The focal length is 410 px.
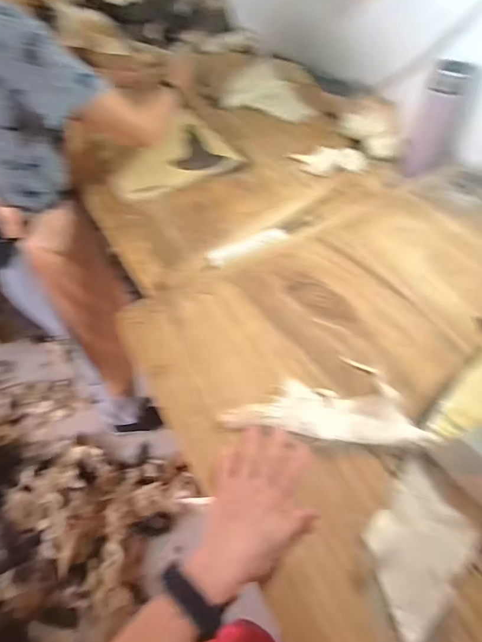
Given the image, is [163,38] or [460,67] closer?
[460,67]

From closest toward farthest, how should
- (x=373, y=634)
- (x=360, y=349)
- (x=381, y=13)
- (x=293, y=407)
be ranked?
(x=373, y=634)
(x=293, y=407)
(x=360, y=349)
(x=381, y=13)

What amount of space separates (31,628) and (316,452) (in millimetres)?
1231

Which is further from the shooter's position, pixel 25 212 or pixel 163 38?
pixel 163 38

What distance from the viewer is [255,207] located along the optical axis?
83.7 centimetres

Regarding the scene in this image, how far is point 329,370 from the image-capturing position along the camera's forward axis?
1.909 ft

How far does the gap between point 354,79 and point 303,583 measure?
999 mm

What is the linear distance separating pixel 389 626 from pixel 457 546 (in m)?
0.116

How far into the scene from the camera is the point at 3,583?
1234mm

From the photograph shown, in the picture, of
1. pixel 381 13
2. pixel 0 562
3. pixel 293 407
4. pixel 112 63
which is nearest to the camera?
pixel 293 407

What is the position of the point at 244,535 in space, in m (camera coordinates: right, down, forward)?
(0.004, 0.223, 0.421)

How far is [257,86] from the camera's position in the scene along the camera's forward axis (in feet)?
3.926

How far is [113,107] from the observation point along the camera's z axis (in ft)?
2.794

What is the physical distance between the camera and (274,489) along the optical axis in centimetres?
46.2

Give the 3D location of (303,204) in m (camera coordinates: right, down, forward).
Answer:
(0.128, -0.236, 0.828)

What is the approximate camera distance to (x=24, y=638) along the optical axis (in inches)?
46.16

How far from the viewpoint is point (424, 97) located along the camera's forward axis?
0.803 meters

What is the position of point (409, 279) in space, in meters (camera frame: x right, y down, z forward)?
(0.284, -0.069, 0.679)

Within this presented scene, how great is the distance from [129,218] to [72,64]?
27.6 cm

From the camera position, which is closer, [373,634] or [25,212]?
[373,634]

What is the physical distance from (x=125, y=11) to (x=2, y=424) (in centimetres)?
152.1

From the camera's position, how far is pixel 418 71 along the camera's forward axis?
2.652ft
